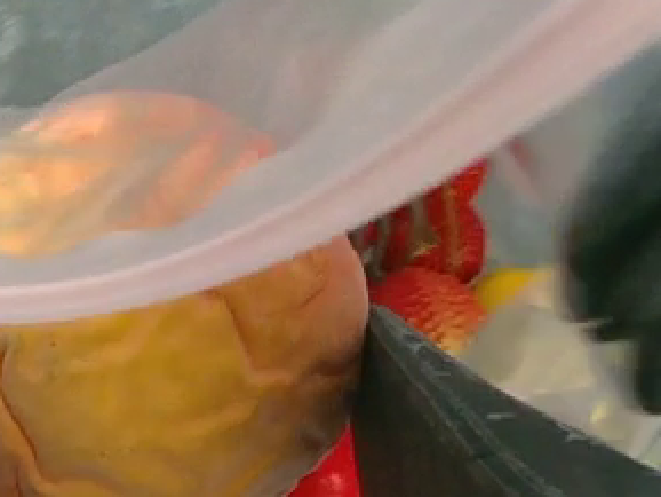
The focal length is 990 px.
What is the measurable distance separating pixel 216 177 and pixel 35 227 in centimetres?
2.3

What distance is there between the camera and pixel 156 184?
0.388 feet

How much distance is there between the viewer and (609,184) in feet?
0.228

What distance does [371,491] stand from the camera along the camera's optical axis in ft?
0.450

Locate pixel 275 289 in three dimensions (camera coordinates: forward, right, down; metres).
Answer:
(0.119, -0.007, 0.005)

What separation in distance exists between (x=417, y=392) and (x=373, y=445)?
0.022 meters

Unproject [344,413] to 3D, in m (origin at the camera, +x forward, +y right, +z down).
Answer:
(0.134, 0.001, 0.022)

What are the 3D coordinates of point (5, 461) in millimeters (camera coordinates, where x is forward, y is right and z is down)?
(115, -39, 26)

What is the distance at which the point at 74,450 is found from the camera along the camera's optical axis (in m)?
0.113

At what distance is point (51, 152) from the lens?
121mm

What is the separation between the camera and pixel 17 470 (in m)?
0.115

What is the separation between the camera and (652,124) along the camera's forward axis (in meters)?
0.067

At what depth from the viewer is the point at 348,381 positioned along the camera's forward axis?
5.28 inches

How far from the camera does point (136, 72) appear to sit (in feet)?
1.299

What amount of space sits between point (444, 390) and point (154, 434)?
33 millimetres
